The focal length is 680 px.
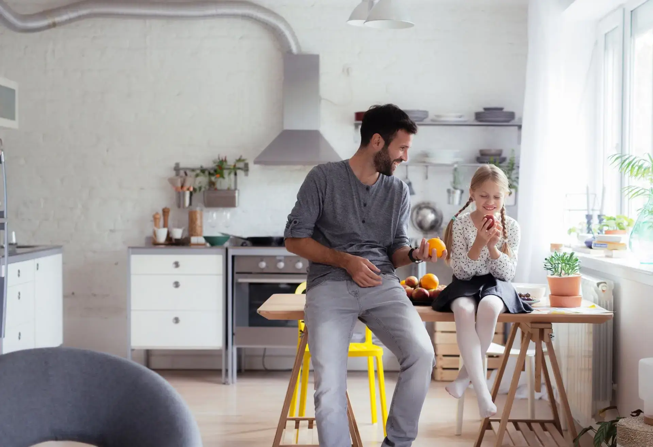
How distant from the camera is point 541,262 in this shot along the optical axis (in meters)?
4.07

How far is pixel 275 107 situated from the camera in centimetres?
515

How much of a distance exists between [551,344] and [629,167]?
3.19ft

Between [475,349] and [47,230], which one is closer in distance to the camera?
[475,349]

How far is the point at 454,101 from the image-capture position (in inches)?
203

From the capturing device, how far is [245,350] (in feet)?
16.7

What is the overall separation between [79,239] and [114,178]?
540 mm

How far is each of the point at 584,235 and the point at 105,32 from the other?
146 inches

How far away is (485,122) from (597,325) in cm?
217

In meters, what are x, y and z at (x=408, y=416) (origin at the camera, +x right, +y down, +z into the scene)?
(0.30, 0.70, 2.47)

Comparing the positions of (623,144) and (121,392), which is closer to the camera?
(121,392)

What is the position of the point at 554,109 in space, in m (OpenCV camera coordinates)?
(1.38, -0.69, 4.11)

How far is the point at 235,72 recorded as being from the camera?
515 centimetres

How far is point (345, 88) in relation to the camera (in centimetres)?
516

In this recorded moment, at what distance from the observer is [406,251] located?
9.16 feet

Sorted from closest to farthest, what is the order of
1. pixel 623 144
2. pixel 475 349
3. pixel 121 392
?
1. pixel 121 392
2. pixel 475 349
3. pixel 623 144

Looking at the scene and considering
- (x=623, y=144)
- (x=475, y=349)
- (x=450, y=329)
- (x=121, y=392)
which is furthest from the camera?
(x=450, y=329)

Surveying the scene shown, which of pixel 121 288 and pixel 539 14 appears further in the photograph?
pixel 121 288

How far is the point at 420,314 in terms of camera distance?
2744 mm

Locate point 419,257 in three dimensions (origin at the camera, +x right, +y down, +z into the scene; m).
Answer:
(0.36, 0.13, 2.66)

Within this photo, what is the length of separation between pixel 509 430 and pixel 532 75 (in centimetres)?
214

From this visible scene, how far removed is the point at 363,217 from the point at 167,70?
2.95 metres

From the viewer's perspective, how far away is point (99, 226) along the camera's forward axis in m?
5.18
